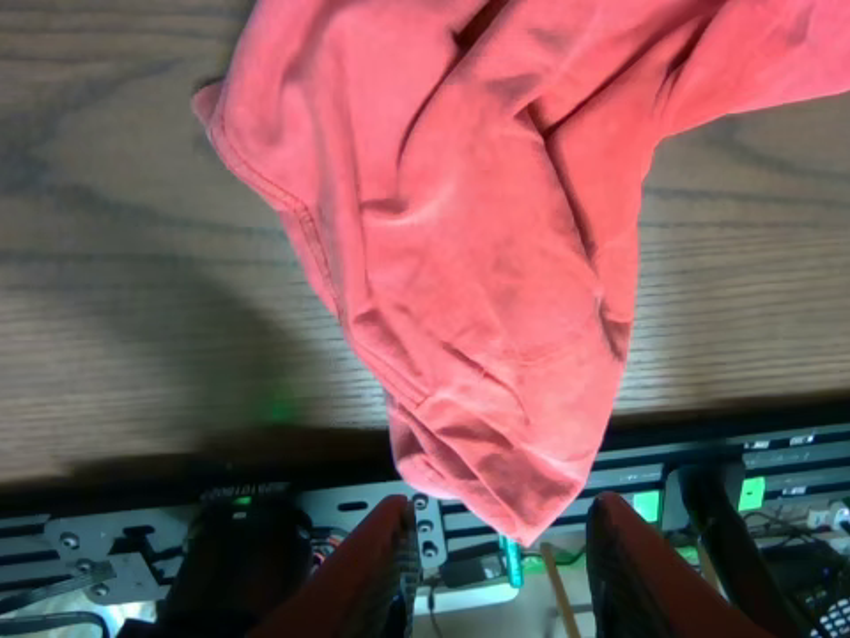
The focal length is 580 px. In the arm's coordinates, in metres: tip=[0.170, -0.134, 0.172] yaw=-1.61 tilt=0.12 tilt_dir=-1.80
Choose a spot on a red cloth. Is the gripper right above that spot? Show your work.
Red cloth: pixel (441, 126)
Spot straight below the gripper: (457, 219)
Offset right in the picture ≈ -0.005 m
Offset up in the picture ≈ 0.037 m
Picture right, in the arm's axes = (cos(yaw), sin(yaw)) = (cos(-1.61), sin(-1.61)) = (-0.039, -0.999)
Picture up, in the arm's axes = (-sin(yaw), cos(yaw)) = (0.999, -0.039)
Move = offset right · picture right + offset up · picture up = -0.005 · (-0.039, -0.999) + 0.037 · (0.999, -0.039) = (0.037, 0.004) m
Target = tip + move = (0.170, -0.134) + (0.037, 0.004) = (0.207, -0.130) m
Length of the move = √(0.037² + 0.004²) = 0.037 m
Lined up (within 0.02 m)? 0.037 ≥ 0.02, so no
